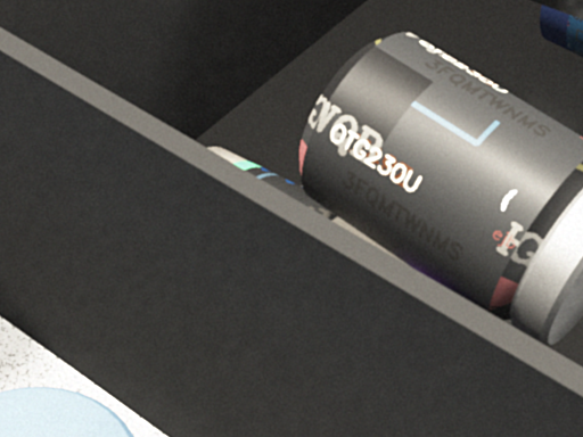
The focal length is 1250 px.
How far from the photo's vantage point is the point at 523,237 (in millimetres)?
381

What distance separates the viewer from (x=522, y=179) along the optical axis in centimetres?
38.5

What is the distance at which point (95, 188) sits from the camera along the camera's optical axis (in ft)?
1.293

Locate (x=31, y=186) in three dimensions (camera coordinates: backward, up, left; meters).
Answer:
(-0.425, 0.011, 0.088)

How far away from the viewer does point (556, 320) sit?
39.1 centimetres

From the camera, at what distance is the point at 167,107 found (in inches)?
22.10

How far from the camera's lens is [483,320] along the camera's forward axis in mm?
307

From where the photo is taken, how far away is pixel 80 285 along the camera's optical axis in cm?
44.9

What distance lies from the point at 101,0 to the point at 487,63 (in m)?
0.218

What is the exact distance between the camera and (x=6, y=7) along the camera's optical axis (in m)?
0.452

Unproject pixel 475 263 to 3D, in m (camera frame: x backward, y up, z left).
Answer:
(-0.392, -0.014, -0.058)

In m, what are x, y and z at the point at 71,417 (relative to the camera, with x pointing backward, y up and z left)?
(-0.372, -0.059, 0.066)

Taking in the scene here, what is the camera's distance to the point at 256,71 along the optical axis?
0.606 m
